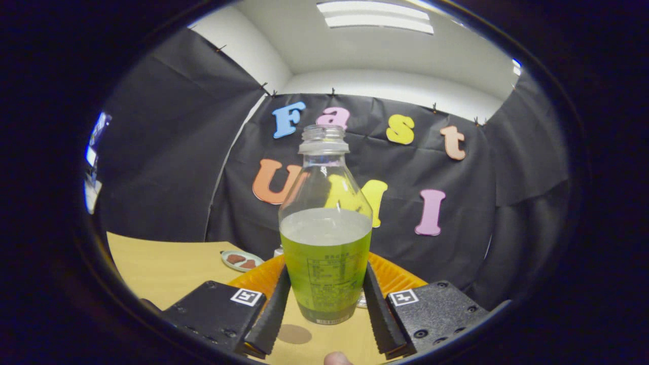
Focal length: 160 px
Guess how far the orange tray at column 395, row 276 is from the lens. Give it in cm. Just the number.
9.1

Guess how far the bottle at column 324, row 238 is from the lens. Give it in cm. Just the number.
8.7

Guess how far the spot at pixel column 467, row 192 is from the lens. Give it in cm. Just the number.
65.9

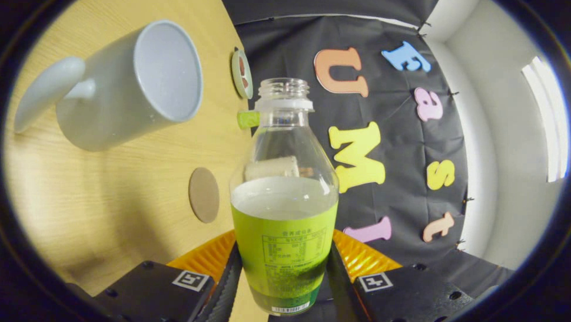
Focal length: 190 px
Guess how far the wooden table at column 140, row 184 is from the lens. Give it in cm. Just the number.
14.7

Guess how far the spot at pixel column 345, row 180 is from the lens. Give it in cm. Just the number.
85.0

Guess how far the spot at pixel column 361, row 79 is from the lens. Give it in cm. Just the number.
83.7

